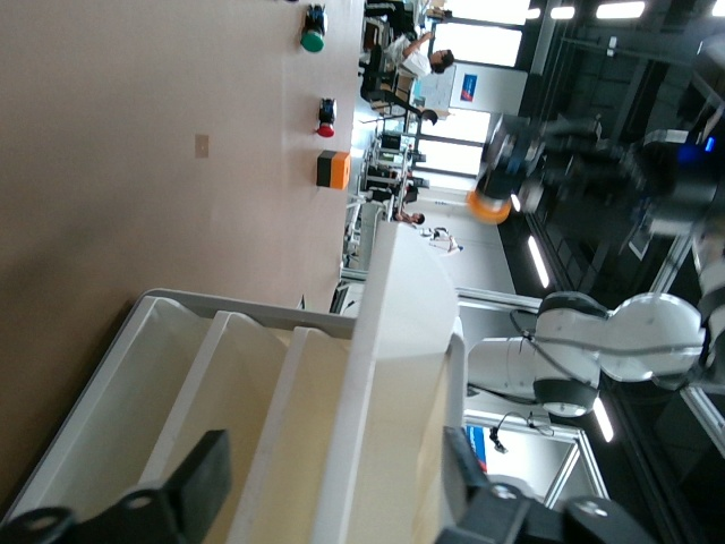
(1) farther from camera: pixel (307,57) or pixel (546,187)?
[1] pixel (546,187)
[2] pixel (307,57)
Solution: [2]
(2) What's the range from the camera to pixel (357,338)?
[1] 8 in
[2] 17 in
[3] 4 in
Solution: [1]
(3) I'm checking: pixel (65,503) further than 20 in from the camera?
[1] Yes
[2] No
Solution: [2]
